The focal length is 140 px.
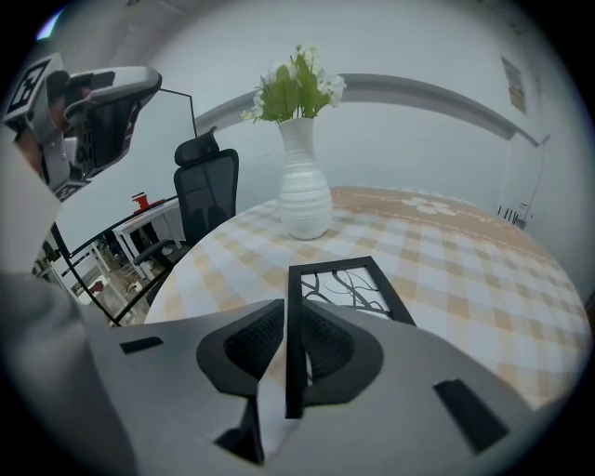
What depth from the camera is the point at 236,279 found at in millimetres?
186

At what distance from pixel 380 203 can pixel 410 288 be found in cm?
32.8

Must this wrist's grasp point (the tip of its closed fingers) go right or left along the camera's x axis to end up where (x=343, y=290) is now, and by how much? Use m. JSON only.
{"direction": "right", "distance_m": 0.055}

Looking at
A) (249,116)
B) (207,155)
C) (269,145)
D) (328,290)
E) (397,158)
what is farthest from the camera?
(269,145)

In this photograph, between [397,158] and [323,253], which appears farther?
[397,158]

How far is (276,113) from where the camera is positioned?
0.186 m

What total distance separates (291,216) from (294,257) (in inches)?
2.73

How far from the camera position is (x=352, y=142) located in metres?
0.886

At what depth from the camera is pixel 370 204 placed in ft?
1.277

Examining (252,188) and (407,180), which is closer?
(407,180)

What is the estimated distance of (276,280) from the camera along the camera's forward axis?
0.582 feet

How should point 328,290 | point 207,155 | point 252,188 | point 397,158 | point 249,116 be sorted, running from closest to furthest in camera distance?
point 328,290, point 249,116, point 207,155, point 397,158, point 252,188

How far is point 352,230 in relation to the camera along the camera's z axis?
26.9 cm

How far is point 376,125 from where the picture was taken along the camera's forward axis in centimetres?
78.3

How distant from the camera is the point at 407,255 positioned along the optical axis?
0.579 feet

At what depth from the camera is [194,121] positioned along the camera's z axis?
889mm

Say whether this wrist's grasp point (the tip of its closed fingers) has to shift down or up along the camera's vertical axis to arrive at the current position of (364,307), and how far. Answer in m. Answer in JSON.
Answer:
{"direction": "down", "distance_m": 0.020}

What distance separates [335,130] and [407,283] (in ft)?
3.644

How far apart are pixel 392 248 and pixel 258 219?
32.9 centimetres

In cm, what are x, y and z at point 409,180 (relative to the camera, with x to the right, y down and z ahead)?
(89.8, -42.6, 90.1)

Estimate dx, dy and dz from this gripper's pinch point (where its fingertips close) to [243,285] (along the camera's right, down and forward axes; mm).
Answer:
(-65, 16, 67)

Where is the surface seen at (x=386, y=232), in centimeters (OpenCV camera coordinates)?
(16.9, -0.2, 23.9)

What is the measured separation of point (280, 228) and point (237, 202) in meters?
1.217

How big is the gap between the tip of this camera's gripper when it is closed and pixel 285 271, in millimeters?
83

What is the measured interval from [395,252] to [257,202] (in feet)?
4.189

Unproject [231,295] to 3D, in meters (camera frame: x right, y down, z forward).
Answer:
(-0.083, 0.078, 0.161)

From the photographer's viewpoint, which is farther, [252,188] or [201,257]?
[252,188]
